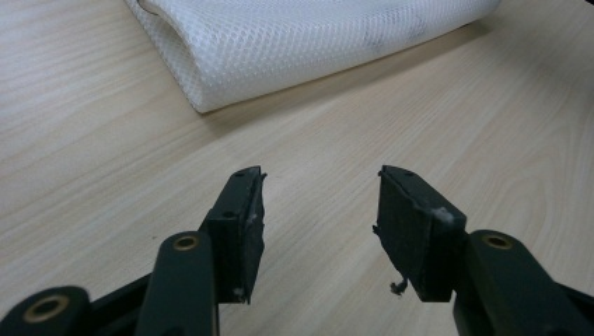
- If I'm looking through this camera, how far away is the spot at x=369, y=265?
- About 0.148 m.
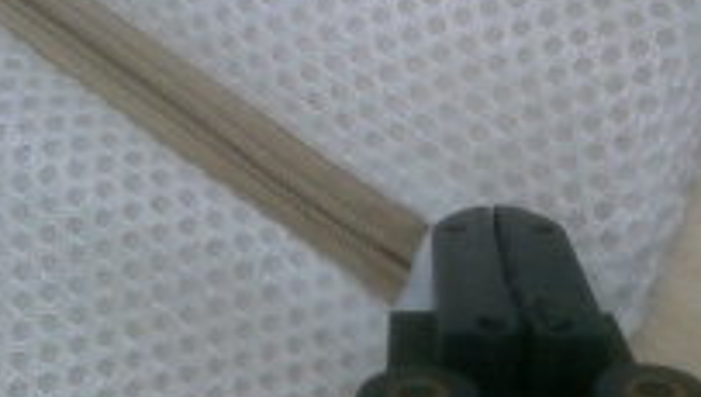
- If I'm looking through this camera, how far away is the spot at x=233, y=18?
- About 0.142 m.
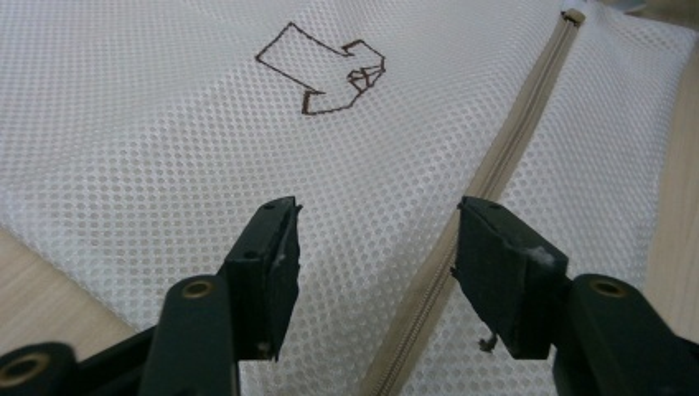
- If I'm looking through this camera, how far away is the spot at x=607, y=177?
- About 0.185 m.
